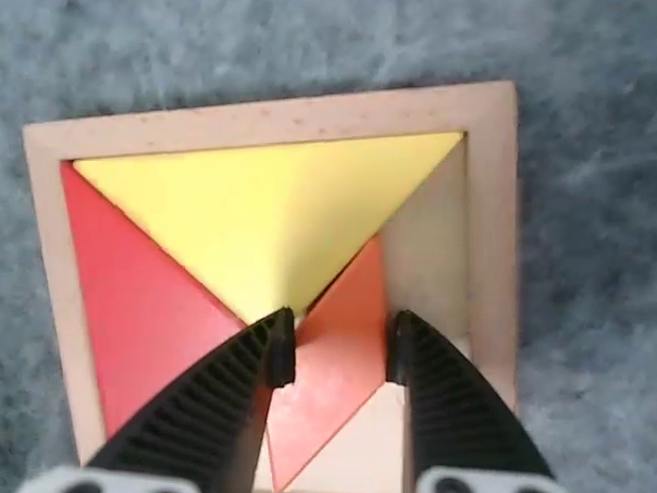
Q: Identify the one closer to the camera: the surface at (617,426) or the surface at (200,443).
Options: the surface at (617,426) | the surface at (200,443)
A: the surface at (200,443)
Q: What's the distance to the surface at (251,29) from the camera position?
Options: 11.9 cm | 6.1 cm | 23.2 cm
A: 11.9 cm
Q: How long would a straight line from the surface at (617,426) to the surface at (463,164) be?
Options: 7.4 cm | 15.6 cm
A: 7.4 cm
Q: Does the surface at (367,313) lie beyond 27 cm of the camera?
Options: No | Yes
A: No
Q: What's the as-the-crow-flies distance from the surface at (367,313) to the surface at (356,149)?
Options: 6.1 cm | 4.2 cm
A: 4.2 cm
